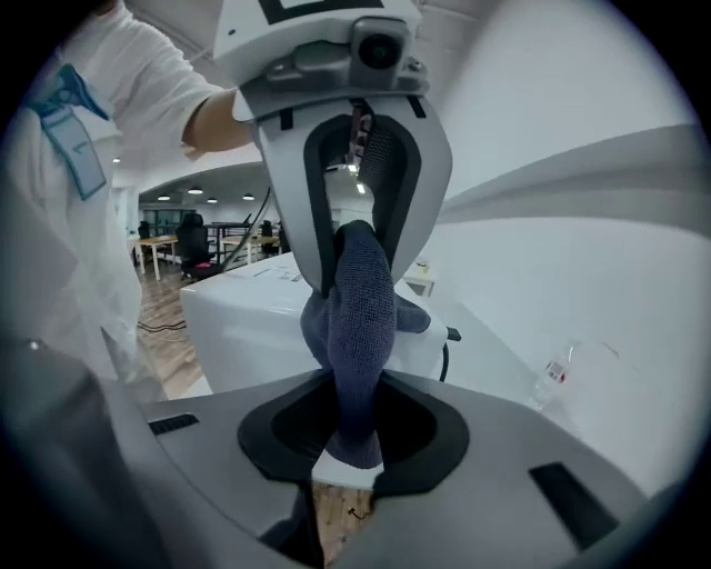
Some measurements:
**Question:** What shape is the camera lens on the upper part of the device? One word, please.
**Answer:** Round

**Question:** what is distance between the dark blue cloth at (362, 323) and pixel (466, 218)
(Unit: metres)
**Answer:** ~1.45 m

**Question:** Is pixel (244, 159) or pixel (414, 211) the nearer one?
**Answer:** Pixel (414, 211)

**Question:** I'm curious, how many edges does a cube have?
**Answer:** It has 12 edges.

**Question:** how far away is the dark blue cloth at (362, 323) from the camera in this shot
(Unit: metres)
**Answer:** ~0.08 m

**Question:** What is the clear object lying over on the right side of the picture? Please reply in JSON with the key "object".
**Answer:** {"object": "plastic bottle"}

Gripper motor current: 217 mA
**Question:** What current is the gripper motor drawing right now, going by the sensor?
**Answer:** 217 mA

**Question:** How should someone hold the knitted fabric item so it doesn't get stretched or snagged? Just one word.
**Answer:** Gently

